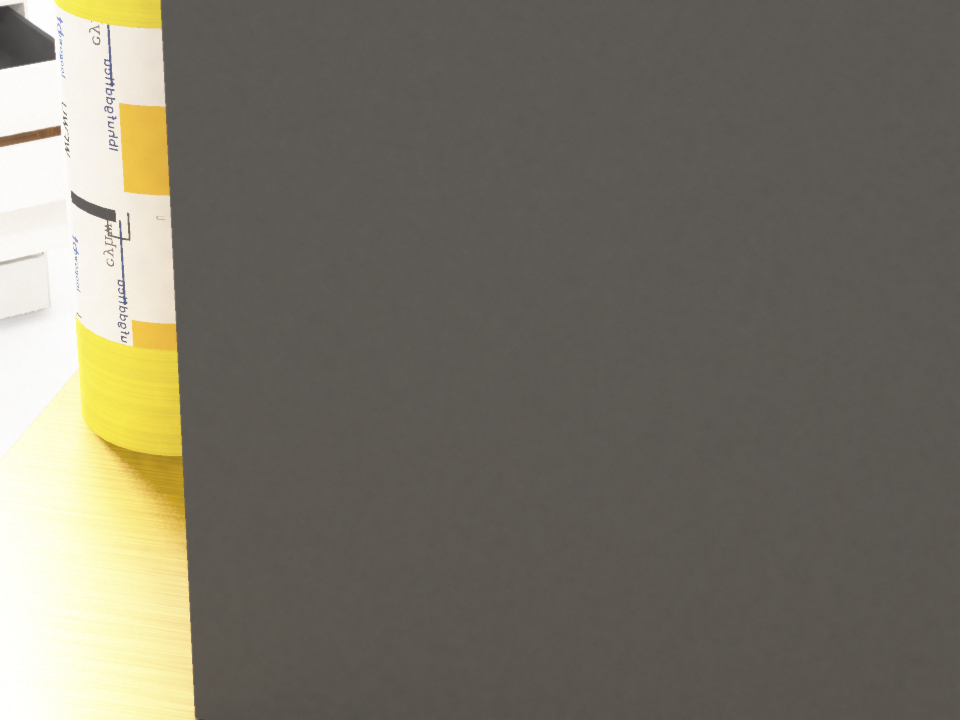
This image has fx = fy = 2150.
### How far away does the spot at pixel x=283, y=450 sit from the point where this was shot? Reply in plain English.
The depth is 550 mm.

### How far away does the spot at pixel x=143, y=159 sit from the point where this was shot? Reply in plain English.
The depth is 676 mm.

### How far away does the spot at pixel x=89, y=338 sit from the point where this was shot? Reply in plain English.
The depth is 720 mm.

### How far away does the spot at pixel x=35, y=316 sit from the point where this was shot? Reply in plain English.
The depth is 2819 mm.

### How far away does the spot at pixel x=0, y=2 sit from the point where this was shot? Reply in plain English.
The depth is 2634 mm.

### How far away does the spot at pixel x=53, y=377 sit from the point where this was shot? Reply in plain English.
The depth is 2667 mm.

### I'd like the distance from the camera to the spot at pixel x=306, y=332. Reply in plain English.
I'd estimate 533 mm.

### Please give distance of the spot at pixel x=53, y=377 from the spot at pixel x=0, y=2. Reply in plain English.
I get 464 mm.

